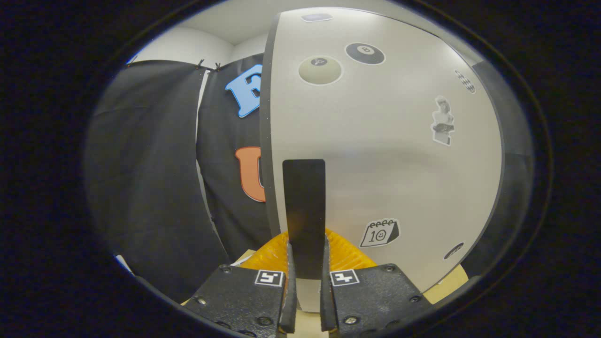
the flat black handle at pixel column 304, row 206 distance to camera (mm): 110
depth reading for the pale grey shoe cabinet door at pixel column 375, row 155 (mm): 146
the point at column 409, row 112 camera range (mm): 129
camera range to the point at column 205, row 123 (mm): 865
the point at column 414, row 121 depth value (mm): 129
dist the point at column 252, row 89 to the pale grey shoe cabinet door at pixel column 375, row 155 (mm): 973
